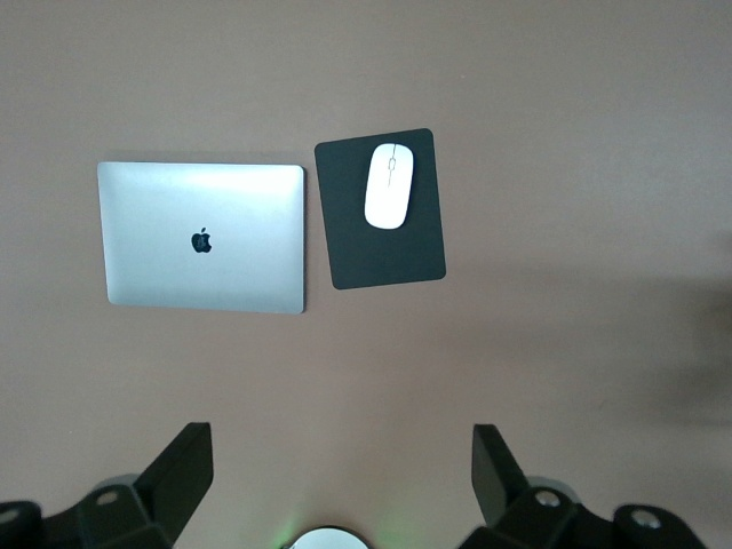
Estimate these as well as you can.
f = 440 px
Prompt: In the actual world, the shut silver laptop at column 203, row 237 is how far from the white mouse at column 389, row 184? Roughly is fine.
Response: 28 cm

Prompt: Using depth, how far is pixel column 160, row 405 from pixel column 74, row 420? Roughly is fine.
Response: 15 cm

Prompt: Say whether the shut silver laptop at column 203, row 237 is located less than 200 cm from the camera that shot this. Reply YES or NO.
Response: YES

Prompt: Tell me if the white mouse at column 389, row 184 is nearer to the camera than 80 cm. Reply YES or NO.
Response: YES

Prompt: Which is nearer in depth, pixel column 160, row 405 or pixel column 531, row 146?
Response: pixel column 531, row 146

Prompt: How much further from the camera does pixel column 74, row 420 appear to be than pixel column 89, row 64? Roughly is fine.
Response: 10 cm

